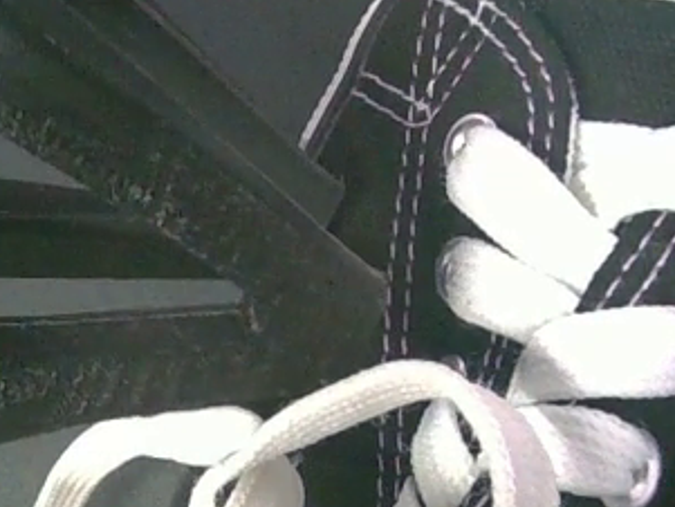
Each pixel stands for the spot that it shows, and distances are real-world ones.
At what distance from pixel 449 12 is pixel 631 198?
1.63 inches

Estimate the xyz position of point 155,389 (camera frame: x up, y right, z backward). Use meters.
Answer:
(-0.015, -0.021, -0.097)

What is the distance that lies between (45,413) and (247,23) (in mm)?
113

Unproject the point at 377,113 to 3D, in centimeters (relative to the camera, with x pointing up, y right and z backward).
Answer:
(2.1, 0.6, -13.5)

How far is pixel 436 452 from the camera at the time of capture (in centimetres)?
10.9

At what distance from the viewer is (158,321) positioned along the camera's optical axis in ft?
0.329

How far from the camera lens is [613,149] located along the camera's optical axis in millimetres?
109

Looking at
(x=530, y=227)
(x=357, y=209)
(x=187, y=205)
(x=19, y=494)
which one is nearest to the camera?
(x=187, y=205)

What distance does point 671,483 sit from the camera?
0.107 meters

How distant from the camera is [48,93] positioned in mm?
75

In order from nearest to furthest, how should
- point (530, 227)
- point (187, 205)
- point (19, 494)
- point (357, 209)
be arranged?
1. point (187, 205)
2. point (530, 227)
3. point (357, 209)
4. point (19, 494)

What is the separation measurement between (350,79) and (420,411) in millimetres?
53

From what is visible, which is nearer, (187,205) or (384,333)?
(187,205)

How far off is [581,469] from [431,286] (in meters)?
0.038

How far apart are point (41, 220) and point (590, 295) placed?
7.5cm

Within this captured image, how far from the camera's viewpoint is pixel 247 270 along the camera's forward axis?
9.5cm

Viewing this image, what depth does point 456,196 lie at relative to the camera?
0.119 m

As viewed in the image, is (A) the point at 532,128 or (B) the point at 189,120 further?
(A) the point at 532,128

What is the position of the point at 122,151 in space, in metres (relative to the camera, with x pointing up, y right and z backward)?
(0.010, -0.020, -0.082)

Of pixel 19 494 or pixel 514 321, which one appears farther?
pixel 19 494

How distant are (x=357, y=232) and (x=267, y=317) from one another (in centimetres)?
3.7

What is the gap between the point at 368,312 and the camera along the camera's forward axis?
10.4 centimetres

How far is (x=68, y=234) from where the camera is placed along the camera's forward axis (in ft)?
0.410
